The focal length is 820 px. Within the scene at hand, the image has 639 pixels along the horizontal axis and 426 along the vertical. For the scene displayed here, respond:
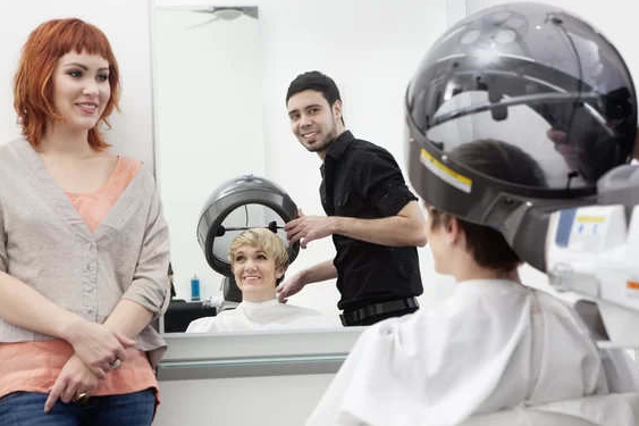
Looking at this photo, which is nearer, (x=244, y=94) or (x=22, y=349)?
(x=22, y=349)

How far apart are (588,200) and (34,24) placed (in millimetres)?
1965

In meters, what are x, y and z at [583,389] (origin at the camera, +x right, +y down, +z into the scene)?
(0.43, 0.28, 1.33)

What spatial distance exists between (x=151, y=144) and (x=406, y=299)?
99 centimetres

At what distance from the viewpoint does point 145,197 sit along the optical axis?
2.42 meters

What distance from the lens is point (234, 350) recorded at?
8.79ft

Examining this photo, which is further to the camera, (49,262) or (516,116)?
(49,262)

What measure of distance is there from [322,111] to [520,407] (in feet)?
5.50

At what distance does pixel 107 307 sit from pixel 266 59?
1.03 m

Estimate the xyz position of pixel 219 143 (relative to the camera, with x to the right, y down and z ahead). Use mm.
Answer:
(-333, -231, 2743)

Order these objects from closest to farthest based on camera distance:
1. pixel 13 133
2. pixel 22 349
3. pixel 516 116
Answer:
pixel 516 116, pixel 22 349, pixel 13 133

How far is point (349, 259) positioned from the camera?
2.74 m

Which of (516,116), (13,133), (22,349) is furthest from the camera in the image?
(13,133)

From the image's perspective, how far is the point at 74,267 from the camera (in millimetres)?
2204

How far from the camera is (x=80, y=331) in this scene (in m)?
2.09

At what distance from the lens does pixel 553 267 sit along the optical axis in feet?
3.73

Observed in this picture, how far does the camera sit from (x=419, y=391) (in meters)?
1.29

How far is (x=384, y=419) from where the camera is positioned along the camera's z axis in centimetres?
126

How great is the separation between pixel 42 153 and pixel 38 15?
520 mm

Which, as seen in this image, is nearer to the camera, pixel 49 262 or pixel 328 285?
pixel 49 262

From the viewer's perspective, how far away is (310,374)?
2.68 meters

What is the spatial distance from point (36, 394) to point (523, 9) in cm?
152

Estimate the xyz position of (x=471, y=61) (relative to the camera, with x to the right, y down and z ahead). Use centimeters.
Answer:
(24, -24, 132)
